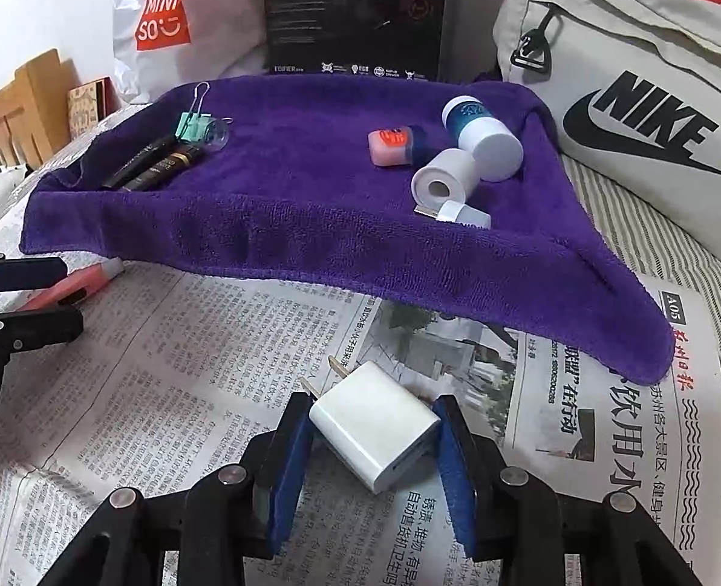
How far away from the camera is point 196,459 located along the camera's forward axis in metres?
0.110

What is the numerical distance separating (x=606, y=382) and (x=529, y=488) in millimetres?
87

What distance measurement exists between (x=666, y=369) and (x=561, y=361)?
52mm

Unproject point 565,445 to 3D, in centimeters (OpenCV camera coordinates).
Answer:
(7.3, 5.4, 11.1)

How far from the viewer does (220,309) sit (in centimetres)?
15.7

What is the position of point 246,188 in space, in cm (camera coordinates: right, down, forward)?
(-7.0, -6.4, 21.5)

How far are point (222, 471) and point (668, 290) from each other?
0.712 ft

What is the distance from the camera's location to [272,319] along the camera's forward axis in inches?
6.02

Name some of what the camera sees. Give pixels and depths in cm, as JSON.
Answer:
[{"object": "towel", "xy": [305, 202], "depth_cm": 14.1}, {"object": "white plug charger", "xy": [374, 432], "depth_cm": 9.7}]

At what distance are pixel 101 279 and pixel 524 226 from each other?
0.751 ft

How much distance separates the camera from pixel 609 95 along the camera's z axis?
0.202 metres

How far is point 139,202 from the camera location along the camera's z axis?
157 millimetres

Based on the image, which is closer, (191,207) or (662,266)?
(191,207)

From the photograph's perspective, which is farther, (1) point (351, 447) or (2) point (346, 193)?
(2) point (346, 193)

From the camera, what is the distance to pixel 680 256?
7.31 inches

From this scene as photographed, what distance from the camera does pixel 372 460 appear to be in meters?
0.091

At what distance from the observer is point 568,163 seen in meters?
0.259
